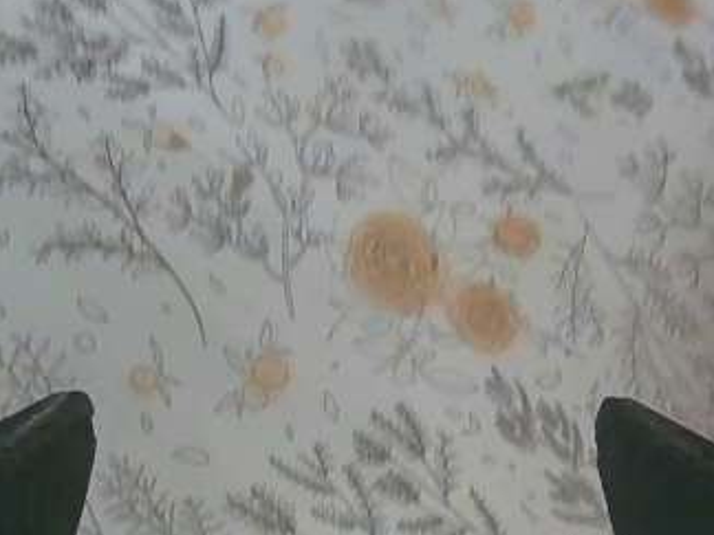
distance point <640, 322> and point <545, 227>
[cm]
5.5

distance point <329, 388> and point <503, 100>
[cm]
15.0

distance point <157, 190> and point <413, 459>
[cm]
13.0

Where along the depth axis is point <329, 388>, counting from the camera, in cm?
30.1

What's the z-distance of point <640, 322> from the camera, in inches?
14.0

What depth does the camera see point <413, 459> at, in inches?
11.9

